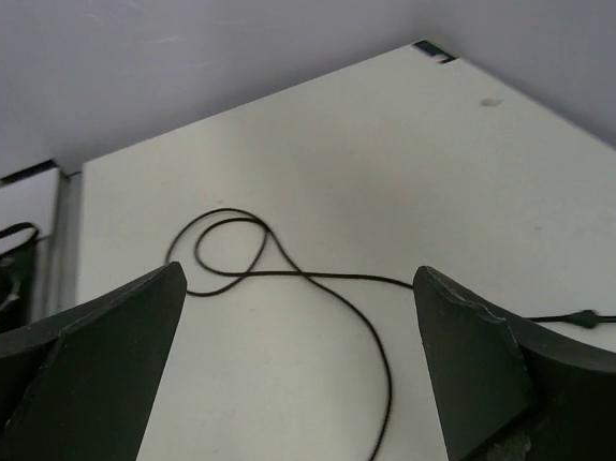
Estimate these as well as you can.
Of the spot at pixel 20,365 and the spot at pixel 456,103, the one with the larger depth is the spot at pixel 456,103.
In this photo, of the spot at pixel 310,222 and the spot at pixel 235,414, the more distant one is the spot at pixel 310,222.
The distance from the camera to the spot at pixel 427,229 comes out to 49 cm.
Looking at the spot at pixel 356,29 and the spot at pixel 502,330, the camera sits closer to the spot at pixel 502,330.
